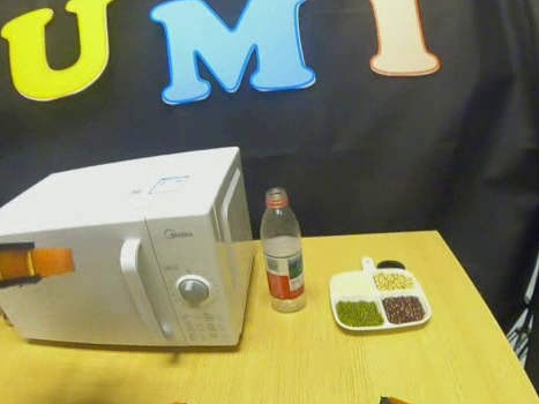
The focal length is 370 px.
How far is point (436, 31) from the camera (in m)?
0.639
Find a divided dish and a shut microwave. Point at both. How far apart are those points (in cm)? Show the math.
Divided dish: pixel (381, 298), depth ~ 57.9 cm
Shut microwave: pixel (127, 248), depth ~ 42.2 cm
Difference in the image plane ~ 36.0 cm
Depth difference = 57.9 - 42.2 = 15.7 cm
Distance = sqrt(difference in the image plane**2 + depth difference**2) = sqrt(36.0**2 + 15.7**2) = 39.3 cm
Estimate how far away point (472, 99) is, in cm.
69.0
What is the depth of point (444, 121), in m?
0.722
